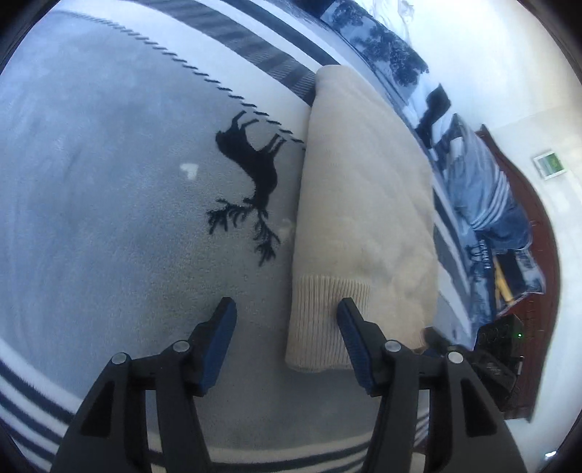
Question: How far from the camera would you say the grey fleece blanket near (109, 218) is?
Answer: 9.2 centimetres

Question: Please compute the straight-line distance between the cream knitted sweater near (364, 204) and the grey fleece blanket near (109, 218).
Answer: 16.9 centimetres

Question: What depth would a depth sensor at the camera report for the cream knitted sweater near (364, 204)?
Answer: 15.9 centimetres

Question: how far away is point (425, 80) from the camera in this shot
Answer: 52.7 centimetres

Question: Estimate the camera's range to point (256, 402).
Answer: 11.2 centimetres

Question: Guess how far point (258, 330) is from the lens.
Answer: 12.7 centimetres

